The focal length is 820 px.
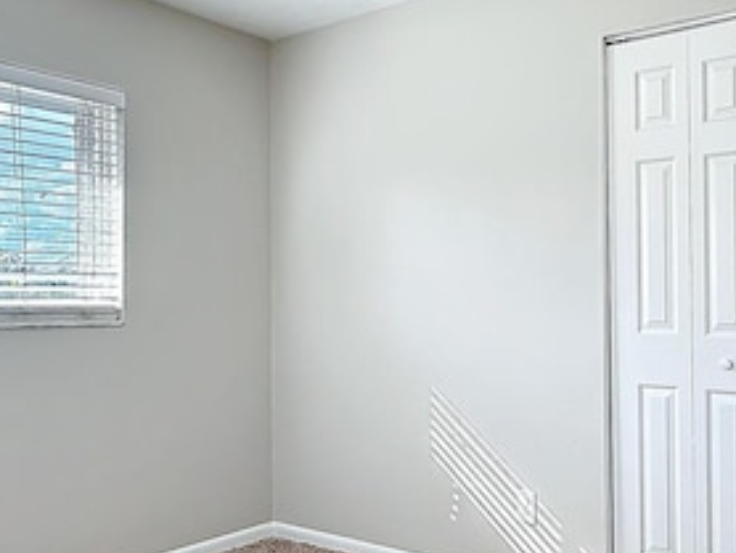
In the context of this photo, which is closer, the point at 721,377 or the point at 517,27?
the point at 721,377

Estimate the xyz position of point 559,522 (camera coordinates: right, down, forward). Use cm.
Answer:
(76, 97, 310)

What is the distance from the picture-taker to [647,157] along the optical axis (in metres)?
2.96

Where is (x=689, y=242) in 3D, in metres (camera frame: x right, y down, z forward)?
(1.15, -0.12, 2.84)

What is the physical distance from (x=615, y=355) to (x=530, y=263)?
1.68ft

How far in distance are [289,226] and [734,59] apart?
7.27ft

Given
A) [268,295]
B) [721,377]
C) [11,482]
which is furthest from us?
[268,295]

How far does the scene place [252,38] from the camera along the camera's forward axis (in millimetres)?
4233

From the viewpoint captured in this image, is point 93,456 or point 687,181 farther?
point 93,456

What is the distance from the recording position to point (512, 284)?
10.9 feet

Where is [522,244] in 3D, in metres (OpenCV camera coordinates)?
(0.63, -0.12, 3.29)

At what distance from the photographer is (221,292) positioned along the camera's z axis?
402 cm

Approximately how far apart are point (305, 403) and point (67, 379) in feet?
3.65

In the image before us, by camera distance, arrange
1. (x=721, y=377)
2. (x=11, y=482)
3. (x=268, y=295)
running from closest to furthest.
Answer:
1. (x=721, y=377)
2. (x=11, y=482)
3. (x=268, y=295)

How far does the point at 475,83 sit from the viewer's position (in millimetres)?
3467

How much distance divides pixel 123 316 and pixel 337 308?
37.2 inches

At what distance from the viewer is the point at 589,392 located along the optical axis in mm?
3049

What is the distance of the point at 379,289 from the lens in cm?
380

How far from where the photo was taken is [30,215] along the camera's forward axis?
3.39m

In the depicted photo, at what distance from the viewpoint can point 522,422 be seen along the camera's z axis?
3251 mm

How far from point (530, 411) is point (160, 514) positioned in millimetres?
1712

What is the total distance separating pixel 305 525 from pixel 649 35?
269cm
